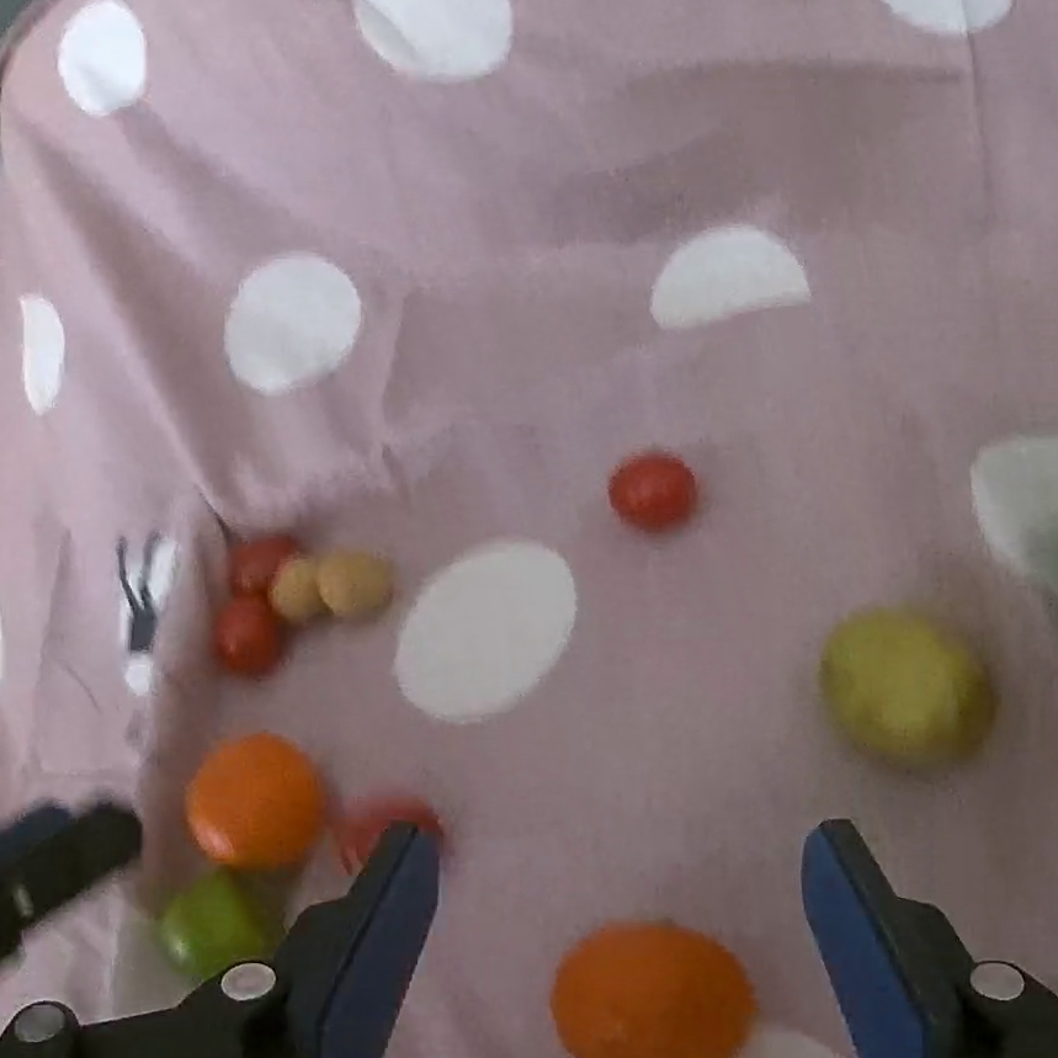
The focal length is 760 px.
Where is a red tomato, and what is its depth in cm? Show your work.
Position in the image: (655, 495)
Edges: (616, 511), (692, 473)
Apparent size = √((692 − 616)² + (511 − 473)²) = 85 px
True size ≈ 2.7 cm
Distance from the camera = focal length × true size ÷ apparent size = 760 × 2.7 ÷ 85 = 24.1 cm
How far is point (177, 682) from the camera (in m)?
0.251
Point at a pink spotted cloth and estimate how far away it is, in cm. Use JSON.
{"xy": [477, 150], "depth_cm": 26.9}
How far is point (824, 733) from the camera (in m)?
0.192
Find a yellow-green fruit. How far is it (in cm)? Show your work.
Position in the image: (908, 689)
Edges: (873, 755), (936, 628)
Apparent size = √((936 − 873)² + (755 − 628)²) = 142 px
True size ≈ 3.2 cm
Distance from the camera = focal length × true size ÷ apparent size = 760 × 3.2 ÷ 142 = 17.1 cm
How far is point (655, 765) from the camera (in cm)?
20.5
